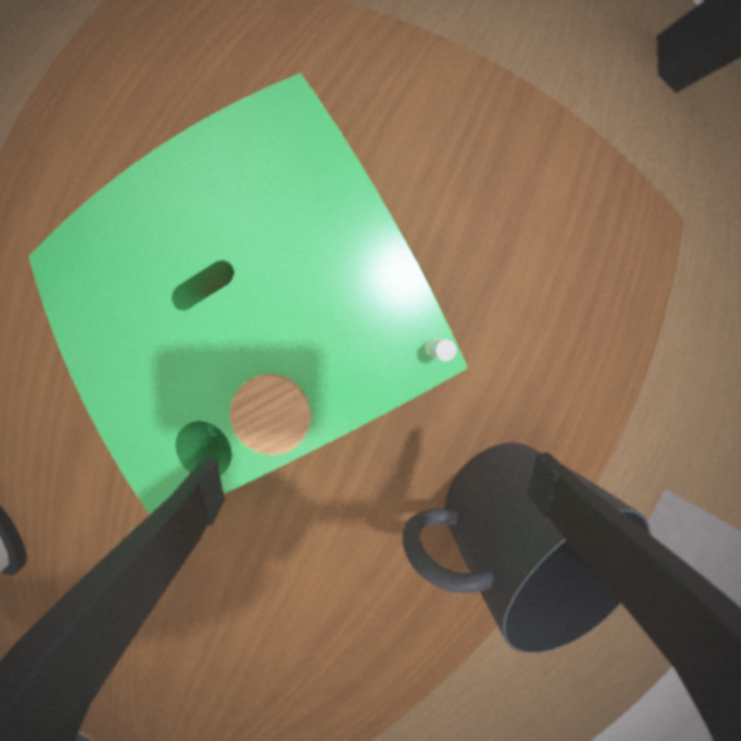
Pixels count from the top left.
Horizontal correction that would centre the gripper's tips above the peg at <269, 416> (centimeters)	5 cm
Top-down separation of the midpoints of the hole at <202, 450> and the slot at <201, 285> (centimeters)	8 cm
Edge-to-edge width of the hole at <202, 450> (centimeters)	3 cm
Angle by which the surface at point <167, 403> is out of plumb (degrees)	90 degrees
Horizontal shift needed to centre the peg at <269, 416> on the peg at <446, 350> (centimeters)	8 cm
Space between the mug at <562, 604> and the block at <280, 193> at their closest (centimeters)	7 cm
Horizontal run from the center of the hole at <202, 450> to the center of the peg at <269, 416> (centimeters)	4 cm
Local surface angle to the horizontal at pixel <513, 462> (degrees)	88 degrees
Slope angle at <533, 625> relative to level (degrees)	90 degrees
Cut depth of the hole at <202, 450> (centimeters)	5 cm
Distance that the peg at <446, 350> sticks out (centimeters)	2 cm
